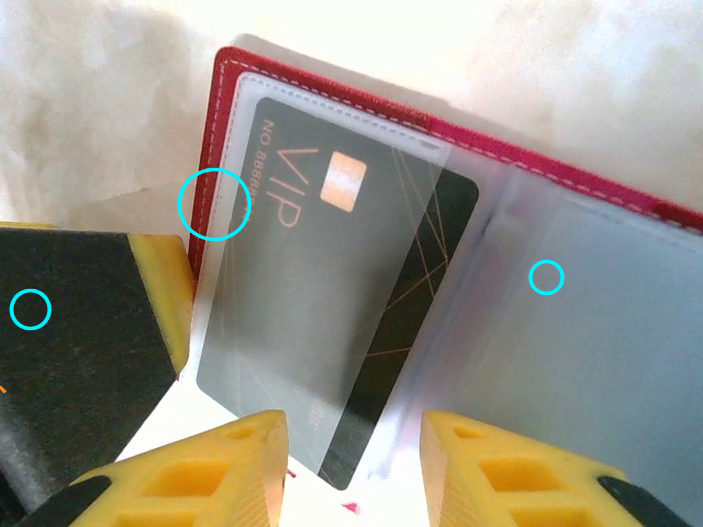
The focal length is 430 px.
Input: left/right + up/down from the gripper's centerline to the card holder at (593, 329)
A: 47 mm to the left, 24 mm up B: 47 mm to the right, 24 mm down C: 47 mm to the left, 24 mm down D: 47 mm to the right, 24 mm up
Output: D: 47 mm to the right, 24 mm up
